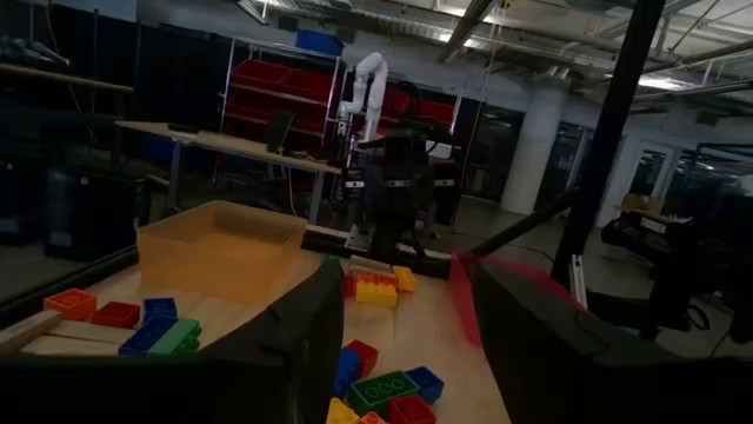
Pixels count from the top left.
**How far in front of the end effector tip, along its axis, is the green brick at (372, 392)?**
7.3 inches.

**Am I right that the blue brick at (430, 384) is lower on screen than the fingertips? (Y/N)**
Y.

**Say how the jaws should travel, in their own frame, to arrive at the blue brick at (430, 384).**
Right 1.6 inches / down 9.5 inches / forward 8.3 inches.

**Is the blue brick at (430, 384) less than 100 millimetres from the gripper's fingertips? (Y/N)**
N.

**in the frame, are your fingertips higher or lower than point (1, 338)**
Higher.

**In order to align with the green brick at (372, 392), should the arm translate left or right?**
Left.

